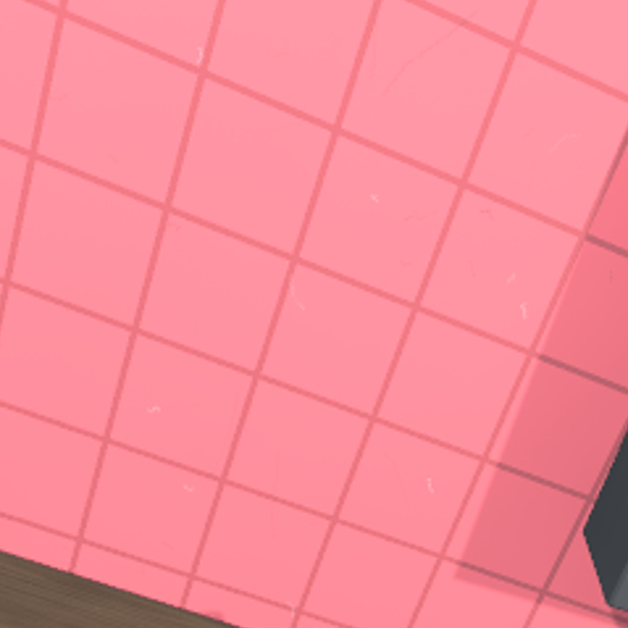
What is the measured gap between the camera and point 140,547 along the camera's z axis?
234 mm

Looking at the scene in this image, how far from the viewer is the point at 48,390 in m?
0.228

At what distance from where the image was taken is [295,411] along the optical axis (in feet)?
0.719

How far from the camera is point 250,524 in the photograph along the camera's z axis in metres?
0.228

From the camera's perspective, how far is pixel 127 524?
0.233m

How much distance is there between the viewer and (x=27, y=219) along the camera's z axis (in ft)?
0.719

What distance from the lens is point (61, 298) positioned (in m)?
0.222

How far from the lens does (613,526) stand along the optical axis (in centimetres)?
19.0
